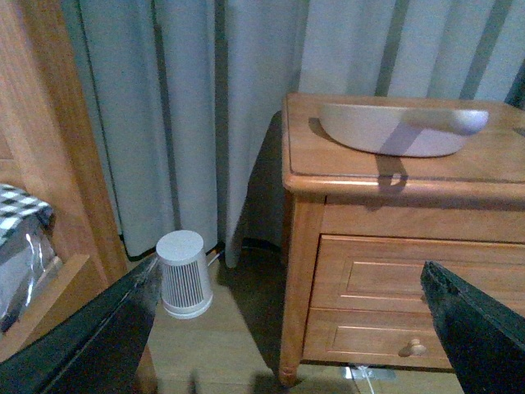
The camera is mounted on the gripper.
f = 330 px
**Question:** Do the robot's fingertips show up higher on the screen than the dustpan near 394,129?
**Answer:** no

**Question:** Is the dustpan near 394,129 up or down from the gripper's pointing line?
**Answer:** down

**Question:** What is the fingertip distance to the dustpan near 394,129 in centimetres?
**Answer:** about 34.9 cm

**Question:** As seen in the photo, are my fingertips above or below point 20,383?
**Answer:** above

